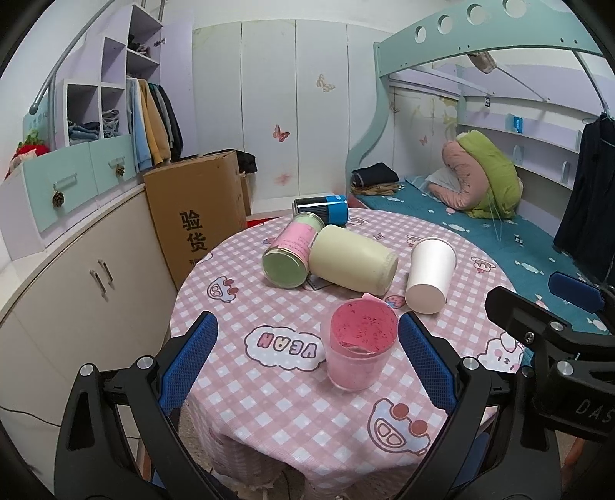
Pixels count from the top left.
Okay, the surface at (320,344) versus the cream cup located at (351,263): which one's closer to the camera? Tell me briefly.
Closer: the surface at (320,344)
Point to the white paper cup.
(428,274)
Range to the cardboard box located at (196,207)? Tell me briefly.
Looks like 100.5 centimeters.
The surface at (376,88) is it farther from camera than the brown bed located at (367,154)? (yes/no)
There isn't a brown bed in this view.
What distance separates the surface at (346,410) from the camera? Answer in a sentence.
The surface at (346,410) sits about 17.3 centimeters away.
